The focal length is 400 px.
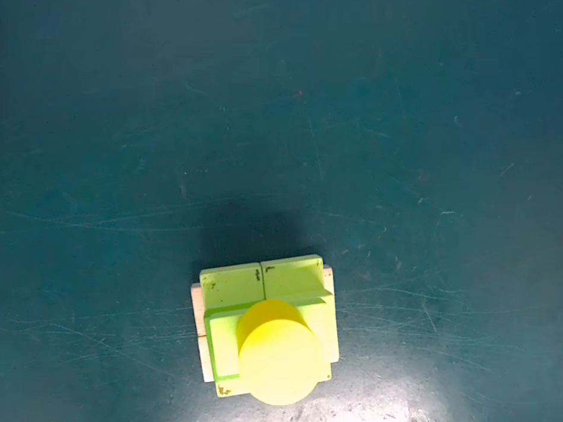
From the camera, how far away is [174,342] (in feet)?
0.71

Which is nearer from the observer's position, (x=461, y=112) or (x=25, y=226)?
(x=25, y=226)

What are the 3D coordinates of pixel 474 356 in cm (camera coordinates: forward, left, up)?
(23.9, -11.9, -8.5)

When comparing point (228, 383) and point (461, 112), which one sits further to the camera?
point (461, 112)

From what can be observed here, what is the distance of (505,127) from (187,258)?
0.19 metres

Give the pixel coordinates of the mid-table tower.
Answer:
(264, 289)

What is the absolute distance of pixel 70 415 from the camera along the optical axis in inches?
8.26

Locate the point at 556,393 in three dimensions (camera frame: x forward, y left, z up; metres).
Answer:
(0.247, -0.176, -0.110)

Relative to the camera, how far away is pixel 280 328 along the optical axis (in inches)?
5.59

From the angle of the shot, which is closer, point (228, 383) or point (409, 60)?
point (228, 383)

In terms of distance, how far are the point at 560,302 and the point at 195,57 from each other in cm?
24.9

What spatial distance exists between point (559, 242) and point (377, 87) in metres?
0.14

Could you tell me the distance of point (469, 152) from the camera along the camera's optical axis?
0.23 meters

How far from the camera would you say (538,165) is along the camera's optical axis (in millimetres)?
239

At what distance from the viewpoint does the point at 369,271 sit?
9.03 inches

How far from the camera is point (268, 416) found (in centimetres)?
22.4

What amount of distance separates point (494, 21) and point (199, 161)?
0.17 metres

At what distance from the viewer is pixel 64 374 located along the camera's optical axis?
209 millimetres
